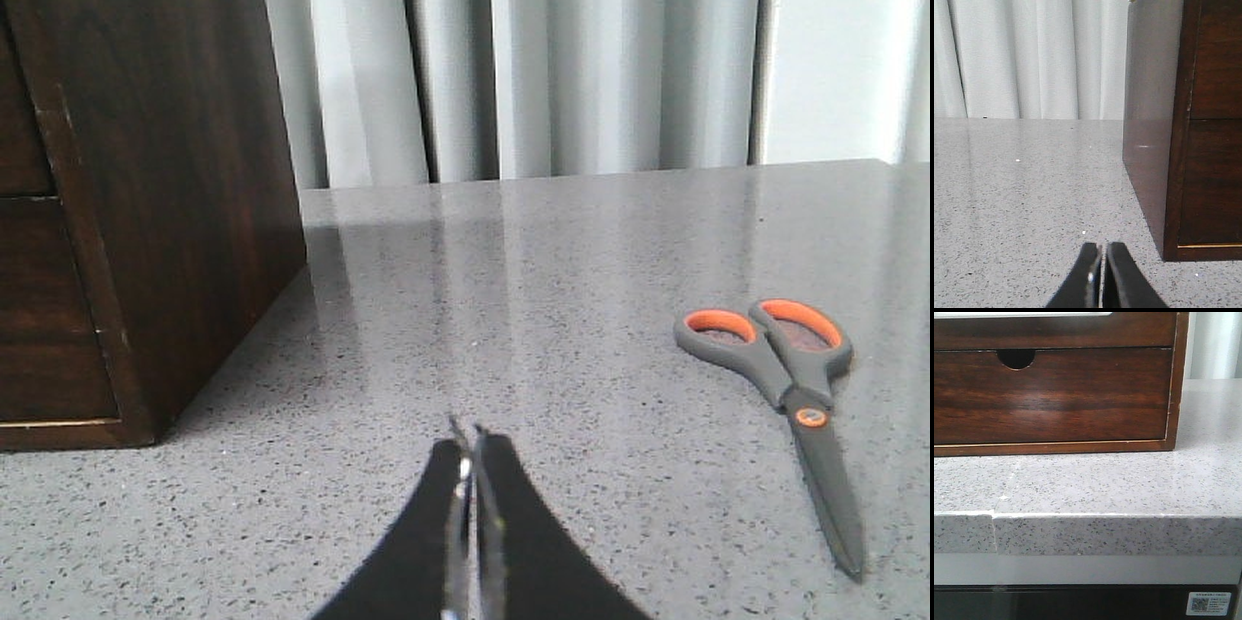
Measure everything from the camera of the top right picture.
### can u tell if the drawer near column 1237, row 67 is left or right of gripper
right

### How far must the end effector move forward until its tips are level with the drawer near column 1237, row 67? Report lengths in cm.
15.7cm

